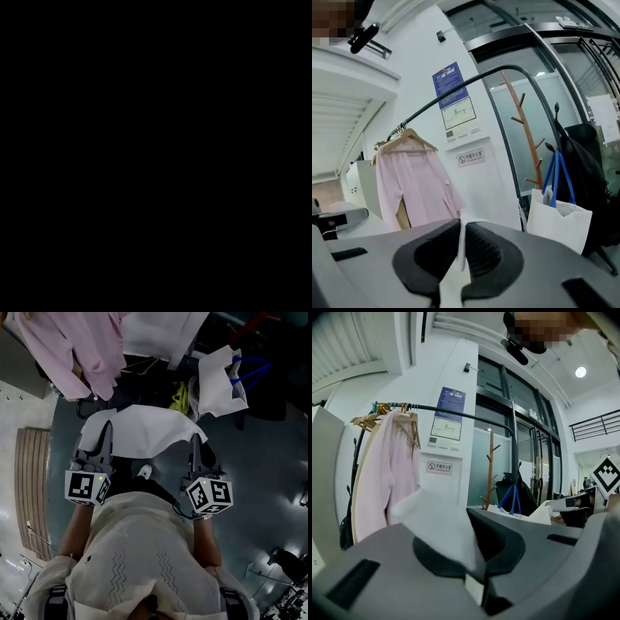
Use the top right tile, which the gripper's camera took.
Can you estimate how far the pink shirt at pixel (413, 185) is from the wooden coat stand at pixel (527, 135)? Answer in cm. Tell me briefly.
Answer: About 74.7 centimeters apart.
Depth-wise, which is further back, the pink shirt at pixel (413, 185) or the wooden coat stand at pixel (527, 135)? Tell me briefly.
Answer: The wooden coat stand sits farther back.
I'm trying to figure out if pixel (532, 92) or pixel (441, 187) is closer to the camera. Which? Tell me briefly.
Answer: Should be pixel (441, 187).
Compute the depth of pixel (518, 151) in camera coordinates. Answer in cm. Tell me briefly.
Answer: Around 109.1 centimeters.
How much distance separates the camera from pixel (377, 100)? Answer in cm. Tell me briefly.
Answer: Close to 133.4 centimeters.
